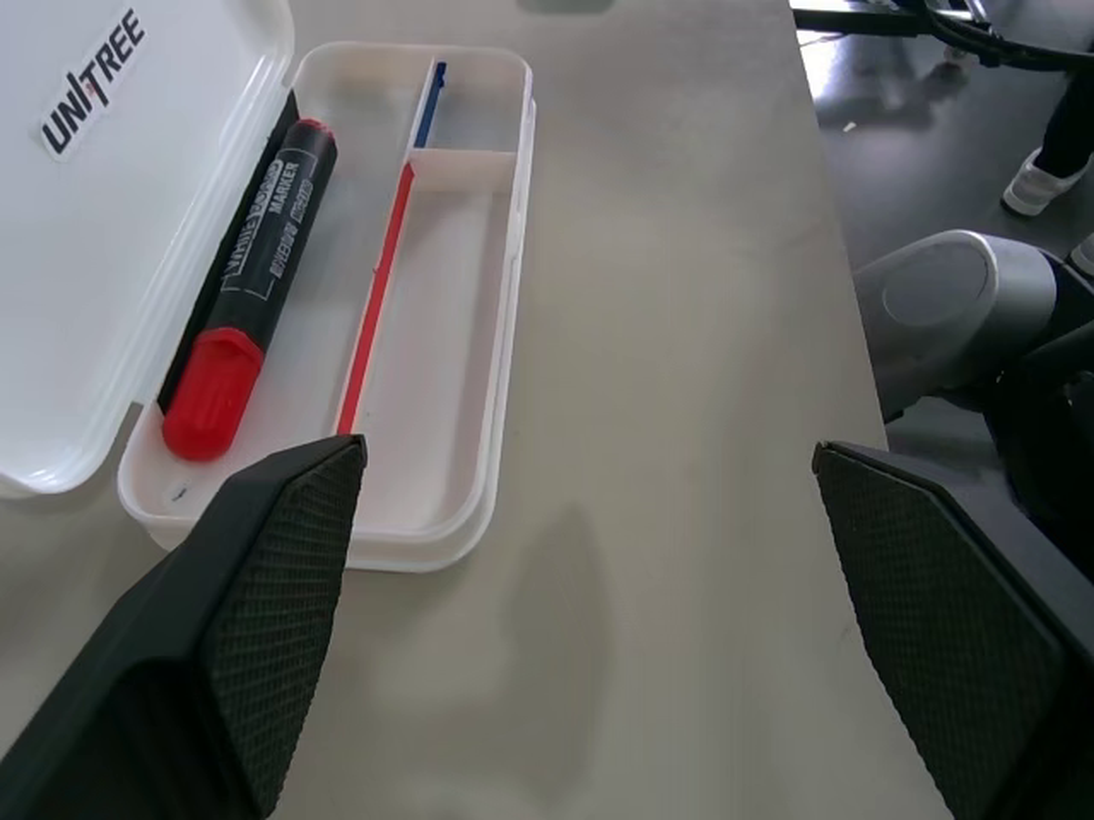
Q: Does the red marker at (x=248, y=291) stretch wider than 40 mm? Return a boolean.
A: False
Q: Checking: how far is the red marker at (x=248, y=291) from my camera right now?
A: Roughly 17.9 cm.
